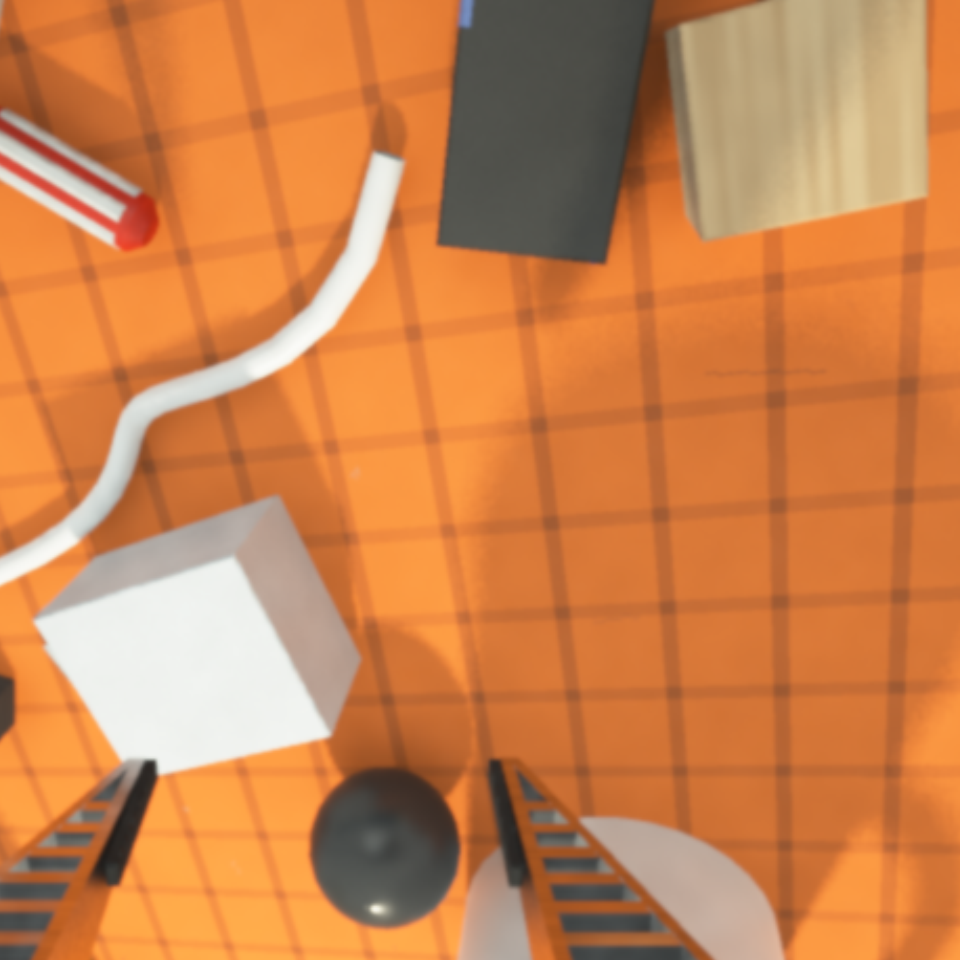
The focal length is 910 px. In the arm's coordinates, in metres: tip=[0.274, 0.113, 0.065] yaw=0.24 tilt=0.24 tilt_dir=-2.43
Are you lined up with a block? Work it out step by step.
Block: pixel (206, 640)
Spot straight below the gripper: (386, 603)
Offset right in the image ≈ -0.036 m
Offset up in the image ≈ 0.006 m (as if seen from straight overhead; perspective puts the point's pixel below the landing spot)
Image right, in the arm's axes = (cos(yaw), sin(yaw)) = (cos(0.24), sin(0.24)) = (0.971, 0.238)
Image up, in the arm's axes = (-sin(yaw), cos(yaw)) = (-0.238, 0.971)
Move = offset right * image right + offset up * image up = -0.036 * (0.971, 0.238) + 0.006 * (-0.238, 0.971) = (-0.036, -0.003) m
New position = tip + move = (0.274, 0.113) + (-0.036, -0.003) = (0.238, 0.110) m
Distance to move = sqrt((-0.036)^2 + (-0.003)^2) = 0.036 m
Lined up (within 0.02 m)? 0.036 >= 0.02, so no
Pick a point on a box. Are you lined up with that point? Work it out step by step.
Box: pixel (541, 124)
Spot straight below the gripper: (386, 603)
Offset right in the image ≈ 0.031 m
Offset up in the image ≈ 0.113 m
Image right, in the arm's axes = (cos(yaw), sin(yaw)) = (cos(0.24), sin(0.24)) = (0.971, 0.238)
Image up, in the arm's axes = (-sin(yaw), cos(yaw)) = (-0.238, 0.971)
Move = offset right * image right + offset up * image up = 0.031 * (0.971, 0.238) + 0.113 * (-0.238, 0.971) = (0.003, 0.117) m
New position = tip + move = (0.274, 0.113) + (0.003, 0.117) = (0.277, 0.230) m
Distance to move = sqrt(0.003^2 + 0.117^2) = 0.117 m
Lined up (within 0.02 m)? 0.117 >= 0.02, so no
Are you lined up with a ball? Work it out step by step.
Ball: pixel (384, 847)
Spot straight below the gripper: (386, 603)
Offset right in the image ≈ 0.007 m
Offset up in the image ≈ -0.048 m
Image right, in the arm's axes = (cos(yaw), sin(yaw)) = (cos(0.24), sin(0.24)) = (0.971, 0.238)
Image up, in the arm's axes = (-sin(yaw), cos(yaw)) = (-0.238, 0.971)
Move = offset right * image right + offset up * image up = 0.007 * (0.971, 0.238) + (-0.048) * (-0.238, 0.971) = (0.018, -0.045) m
New position = tip + move = (0.274, 0.113) + (0.018, -0.045) = (0.292, 0.068) m
Distance to move = sqrt(0.018^2 + (-0.045)^2) = 0.048 m
Lined up (within 0.02 m)? 0.048 >= 0.02, so no
